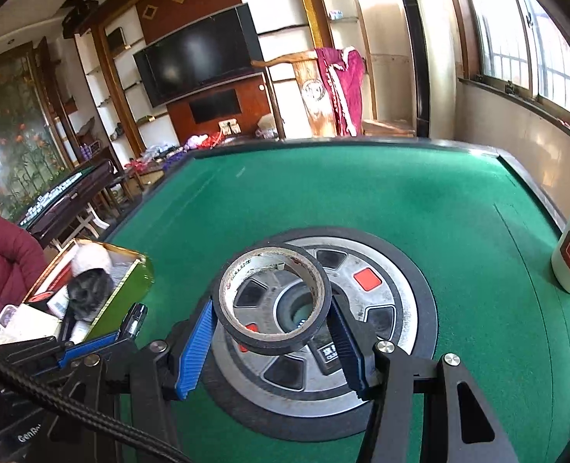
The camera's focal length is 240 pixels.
I'd like to know which is nearer the camera: the tape at pixel 271,296 or pixel 194,199.
Of pixel 194,199 and the tape at pixel 271,296, the one nearer the lens is the tape at pixel 271,296.
Who's farther from the camera here, pixel 382,79 or the dial at pixel 364,296?
Between pixel 382,79 and the dial at pixel 364,296, the object deeper in the scene is pixel 382,79.
Which is the more faraway one, pixel 194,211 or pixel 347,432?
Between pixel 347,432 and pixel 194,211, the one that lies farther from the camera is pixel 194,211.
